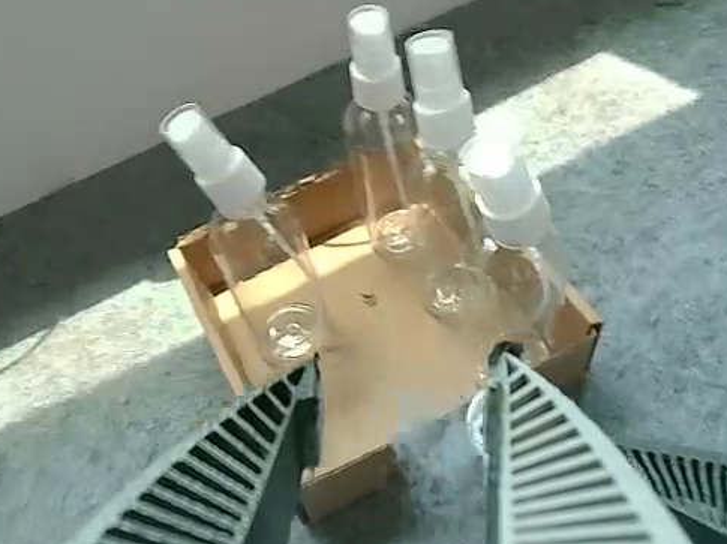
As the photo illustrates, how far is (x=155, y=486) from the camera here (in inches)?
3.79

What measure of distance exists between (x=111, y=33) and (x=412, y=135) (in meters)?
0.214

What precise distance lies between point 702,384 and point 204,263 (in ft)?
0.821

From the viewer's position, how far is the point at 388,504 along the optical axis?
11.61 inches

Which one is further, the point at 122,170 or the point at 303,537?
the point at 122,170

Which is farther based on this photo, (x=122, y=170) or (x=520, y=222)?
(x=122, y=170)

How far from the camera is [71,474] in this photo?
32.3 cm

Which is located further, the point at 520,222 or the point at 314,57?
the point at 314,57

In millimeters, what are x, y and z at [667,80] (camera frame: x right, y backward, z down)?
(193, -439, -122)

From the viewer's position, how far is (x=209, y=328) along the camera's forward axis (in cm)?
31.5

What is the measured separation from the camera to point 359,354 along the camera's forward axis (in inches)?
13.41

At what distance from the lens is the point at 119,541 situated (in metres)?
0.086

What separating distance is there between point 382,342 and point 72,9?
26.0 cm

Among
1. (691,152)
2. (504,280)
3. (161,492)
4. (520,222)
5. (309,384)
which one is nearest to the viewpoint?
(161,492)

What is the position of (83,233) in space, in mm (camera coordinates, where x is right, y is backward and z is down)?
(-178, -425, -25)

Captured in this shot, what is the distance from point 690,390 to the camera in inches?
12.20

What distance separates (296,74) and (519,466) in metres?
0.430

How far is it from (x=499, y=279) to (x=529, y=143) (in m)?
0.175

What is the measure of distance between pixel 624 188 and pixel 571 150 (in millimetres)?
41

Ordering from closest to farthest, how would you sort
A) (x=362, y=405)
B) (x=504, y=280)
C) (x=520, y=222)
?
(x=520, y=222) → (x=504, y=280) → (x=362, y=405)

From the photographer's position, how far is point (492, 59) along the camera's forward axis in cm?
47.7

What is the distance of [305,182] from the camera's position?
368 mm

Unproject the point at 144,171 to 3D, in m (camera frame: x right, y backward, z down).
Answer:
(-0.148, -0.454, -0.068)
